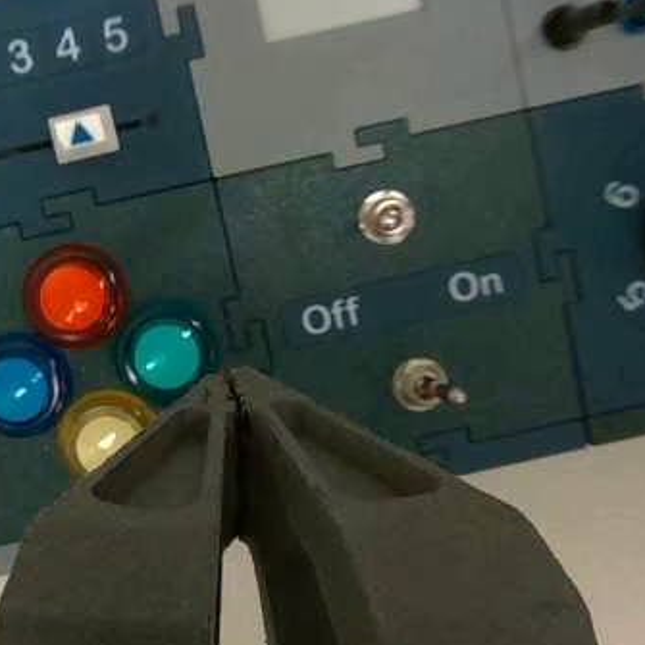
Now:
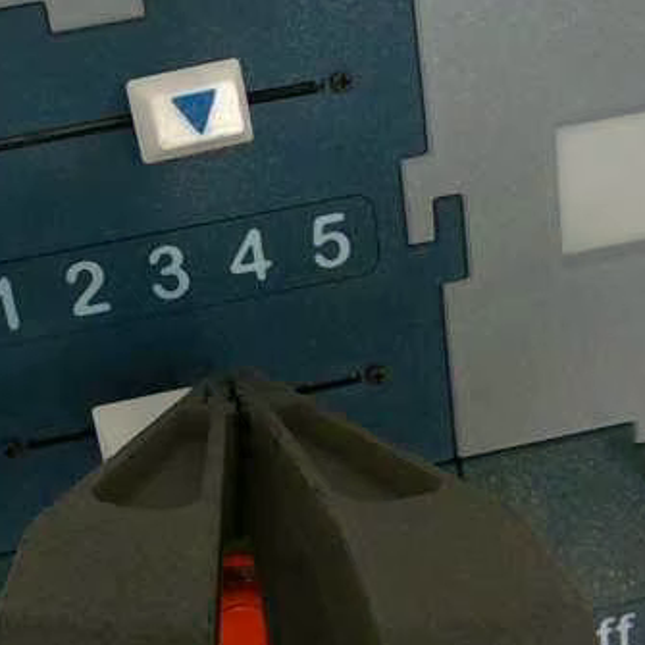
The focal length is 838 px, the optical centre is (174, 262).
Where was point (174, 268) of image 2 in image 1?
[23, 53]
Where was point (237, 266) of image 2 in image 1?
[60, 51]
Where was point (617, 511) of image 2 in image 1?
[330, 217]
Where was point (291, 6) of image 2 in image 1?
out of view
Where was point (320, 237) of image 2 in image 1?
[109, 32]
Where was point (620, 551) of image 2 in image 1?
[338, 247]
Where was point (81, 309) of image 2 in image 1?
out of view
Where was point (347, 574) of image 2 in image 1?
on the gripper
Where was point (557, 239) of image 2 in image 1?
[261, 32]
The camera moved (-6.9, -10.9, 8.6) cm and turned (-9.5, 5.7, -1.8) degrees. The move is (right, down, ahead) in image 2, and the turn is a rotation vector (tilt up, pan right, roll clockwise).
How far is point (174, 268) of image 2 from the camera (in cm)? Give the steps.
In image 1: (23, 53)
Lens distortion: small
With the camera's turn undone = (23, 53) rotated by (9.5, -5.7, 1.8) degrees = (-67, -116)
Disparity in y = -116 - 268 = -384 px
Pixels from centre = -116 - 262 = -378 px
Depth = (focal length * move down - pixels from centre * move ahead) / disparity = (838 * (-10.9) - (-378) * 8.6) / (-384) = (-9134.2 - (-3250.8)) / (-384) = -5883.4 / (-384) = 15.3 cm
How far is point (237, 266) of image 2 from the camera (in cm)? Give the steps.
In image 1: (60, 51)
Lens distortion: small
With the camera's turn undone = (60, 51) rotated by (9.5, -5.7, 1.8) degrees = (-26, -116)
Disparity in y = -116 - 266 = -382 px
Pixels from centre = -116 - 262 = -378 px
Depth = (focal length * move down - pixels from centre * move ahead) / disparity = (838 * (-10.9) - (-378) * 8.6) / (-382) = (-9134.2 - (-3250.8)) / (-382) = -5883.4 / (-382) = 15.4 cm
